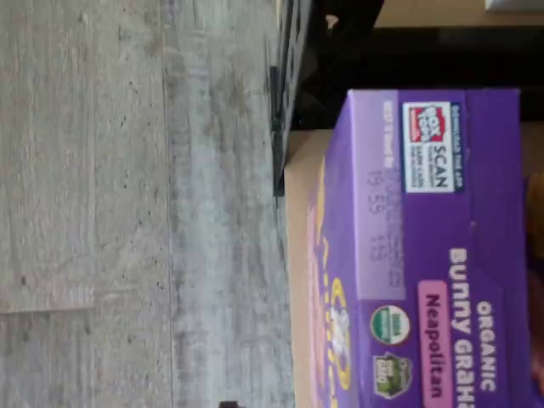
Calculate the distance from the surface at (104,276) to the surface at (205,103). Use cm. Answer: approx. 15.9 cm
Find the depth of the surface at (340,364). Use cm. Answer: approx. 16.3 cm
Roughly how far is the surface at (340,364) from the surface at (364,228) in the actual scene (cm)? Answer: approx. 5.2 cm
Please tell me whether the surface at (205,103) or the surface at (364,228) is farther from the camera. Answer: the surface at (205,103)
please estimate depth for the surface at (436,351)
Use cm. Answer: approx. 13.0 cm
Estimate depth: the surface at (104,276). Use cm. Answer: approx. 39.7 cm
